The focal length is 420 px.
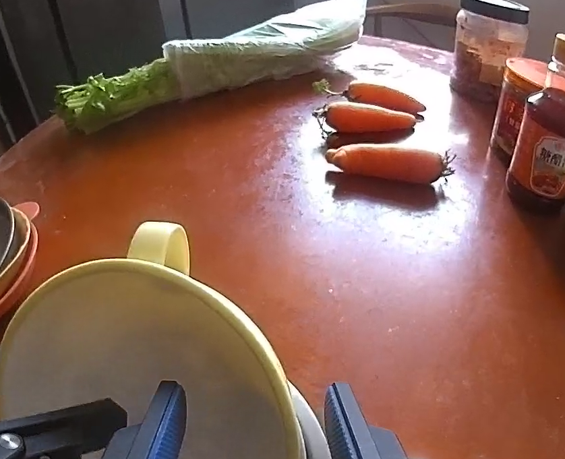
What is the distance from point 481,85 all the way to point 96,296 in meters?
0.521

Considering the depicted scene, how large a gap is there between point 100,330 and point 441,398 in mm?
178

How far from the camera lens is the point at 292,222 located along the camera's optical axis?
318 mm

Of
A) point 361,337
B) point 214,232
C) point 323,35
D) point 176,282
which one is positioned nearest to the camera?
point 176,282

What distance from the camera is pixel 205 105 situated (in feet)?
1.613

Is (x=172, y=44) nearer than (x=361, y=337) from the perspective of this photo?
No

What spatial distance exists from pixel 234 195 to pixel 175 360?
23.5 cm

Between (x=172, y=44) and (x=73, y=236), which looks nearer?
(x=73, y=236)

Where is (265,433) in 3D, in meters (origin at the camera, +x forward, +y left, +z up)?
(0.111, 0.004, -0.059)

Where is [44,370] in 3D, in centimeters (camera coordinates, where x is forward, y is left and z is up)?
(12.5, 8.5, -4.9)

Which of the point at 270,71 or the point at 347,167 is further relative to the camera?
the point at 270,71

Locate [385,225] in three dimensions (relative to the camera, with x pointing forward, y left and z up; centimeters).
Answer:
(31.1, -7.9, 0.4)

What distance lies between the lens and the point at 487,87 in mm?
473

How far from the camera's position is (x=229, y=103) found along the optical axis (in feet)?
1.610

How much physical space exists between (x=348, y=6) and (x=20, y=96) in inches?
62.13

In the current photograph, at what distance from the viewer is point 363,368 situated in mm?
222

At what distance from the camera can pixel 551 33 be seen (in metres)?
0.989

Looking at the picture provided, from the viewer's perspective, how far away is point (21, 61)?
4.484ft

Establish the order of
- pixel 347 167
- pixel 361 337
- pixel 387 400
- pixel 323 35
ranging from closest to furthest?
pixel 387 400, pixel 361 337, pixel 347 167, pixel 323 35

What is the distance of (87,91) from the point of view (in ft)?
1.495

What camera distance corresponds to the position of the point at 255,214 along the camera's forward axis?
32.7 cm

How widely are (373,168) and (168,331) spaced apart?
0.261 m

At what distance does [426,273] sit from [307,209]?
10.7cm
